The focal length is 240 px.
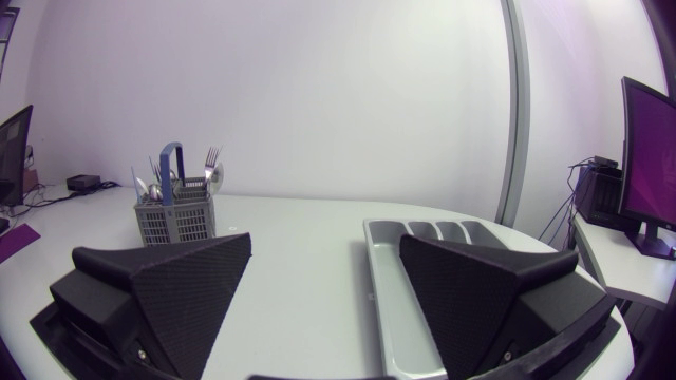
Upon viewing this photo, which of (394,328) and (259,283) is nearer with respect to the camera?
(394,328)

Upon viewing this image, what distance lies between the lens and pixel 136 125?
77.4 centimetres

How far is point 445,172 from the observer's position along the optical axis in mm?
803

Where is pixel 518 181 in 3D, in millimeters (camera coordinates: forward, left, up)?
(547, -561, -9)

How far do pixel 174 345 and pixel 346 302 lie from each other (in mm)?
318

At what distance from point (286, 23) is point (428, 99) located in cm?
54.9

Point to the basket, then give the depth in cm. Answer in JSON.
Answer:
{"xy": [175, 215], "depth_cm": 35.0}

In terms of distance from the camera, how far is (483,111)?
0.741 metres

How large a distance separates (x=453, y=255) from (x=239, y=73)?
84.6cm

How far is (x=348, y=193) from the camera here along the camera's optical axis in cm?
82.7

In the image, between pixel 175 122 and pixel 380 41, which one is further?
pixel 175 122

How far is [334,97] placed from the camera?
75.2cm

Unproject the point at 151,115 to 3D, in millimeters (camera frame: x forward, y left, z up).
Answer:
(767, 725, 256)

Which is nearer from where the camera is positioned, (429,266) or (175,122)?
(429,266)

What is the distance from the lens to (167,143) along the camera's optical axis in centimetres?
79.4

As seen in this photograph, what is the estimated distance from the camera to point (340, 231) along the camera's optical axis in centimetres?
56.8

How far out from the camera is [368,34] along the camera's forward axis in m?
0.690

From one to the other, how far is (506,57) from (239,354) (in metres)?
1.175

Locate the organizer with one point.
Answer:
[407, 285]
